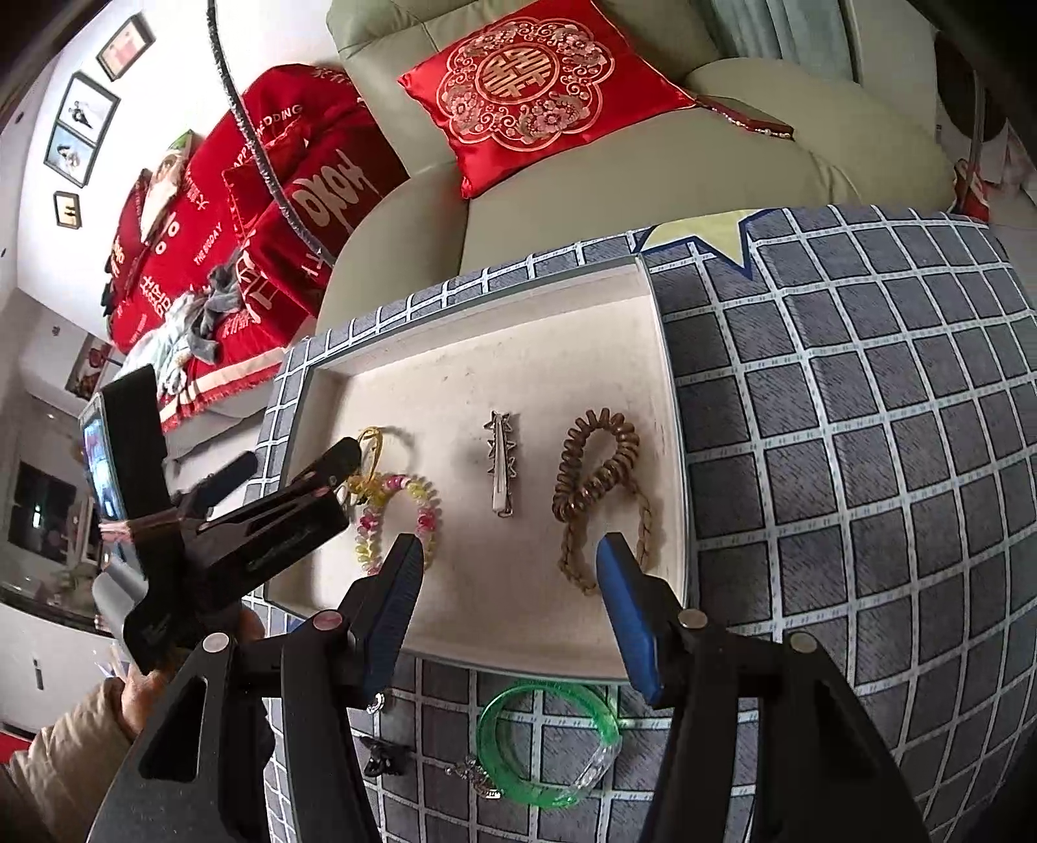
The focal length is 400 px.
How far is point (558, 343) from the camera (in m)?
0.240
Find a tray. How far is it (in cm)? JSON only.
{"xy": [549, 352], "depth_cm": 24.1}
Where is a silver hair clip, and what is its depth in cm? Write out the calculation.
Position in the image: (502, 443)
Endpoints: (498, 413), (508, 516)
Size in pixels = √((508 − 498)² + (516 − 413)²) = 103 px
Actual size ≈ 6.1 cm
Distance from the camera = focal length × actual size ÷ size in pixels = 400 × 6.1 ÷ 103 = 23.7 cm
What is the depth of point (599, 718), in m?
0.152
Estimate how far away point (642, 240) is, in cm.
23.9
